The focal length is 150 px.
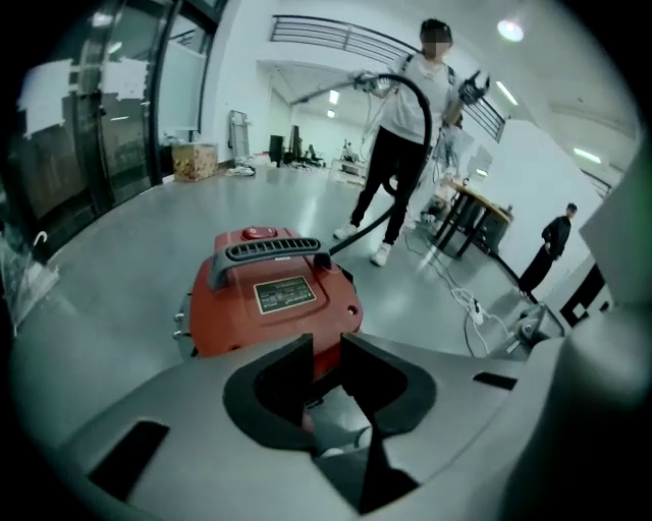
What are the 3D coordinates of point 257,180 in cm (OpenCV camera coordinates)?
(-108.4, -123.0, 210.4)

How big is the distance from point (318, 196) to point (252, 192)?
0.88 metres

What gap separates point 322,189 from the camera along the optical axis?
2467 millimetres

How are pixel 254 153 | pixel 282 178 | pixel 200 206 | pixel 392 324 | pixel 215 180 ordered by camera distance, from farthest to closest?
1. pixel 254 153
2. pixel 282 178
3. pixel 215 180
4. pixel 200 206
5. pixel 392 324

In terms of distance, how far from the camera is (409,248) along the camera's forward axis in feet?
4.94

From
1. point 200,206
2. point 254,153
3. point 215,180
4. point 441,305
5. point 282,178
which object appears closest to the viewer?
point 441,305

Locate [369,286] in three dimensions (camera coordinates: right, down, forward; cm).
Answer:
(25.9, 16.5, 92.2)

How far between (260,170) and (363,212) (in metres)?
2.72

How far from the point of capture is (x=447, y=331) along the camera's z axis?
2.520 feet

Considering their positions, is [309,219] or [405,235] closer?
[309,219]

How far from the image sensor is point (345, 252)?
1137mm

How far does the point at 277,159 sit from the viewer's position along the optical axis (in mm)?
4158

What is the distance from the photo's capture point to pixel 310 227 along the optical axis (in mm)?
1302

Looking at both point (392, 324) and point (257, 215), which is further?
point (257, 215)

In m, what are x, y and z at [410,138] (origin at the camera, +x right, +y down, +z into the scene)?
(0.472, -0.693, 0.680)

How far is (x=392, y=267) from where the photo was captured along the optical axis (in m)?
1.16

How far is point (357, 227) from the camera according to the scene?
1310mm

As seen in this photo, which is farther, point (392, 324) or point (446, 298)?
point (446, 298)

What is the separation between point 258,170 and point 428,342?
3.61 metres

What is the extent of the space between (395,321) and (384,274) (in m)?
0.38

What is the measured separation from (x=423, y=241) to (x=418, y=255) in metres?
0.51

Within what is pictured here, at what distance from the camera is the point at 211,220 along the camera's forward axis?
1.02 metres

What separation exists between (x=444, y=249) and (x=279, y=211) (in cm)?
205.9
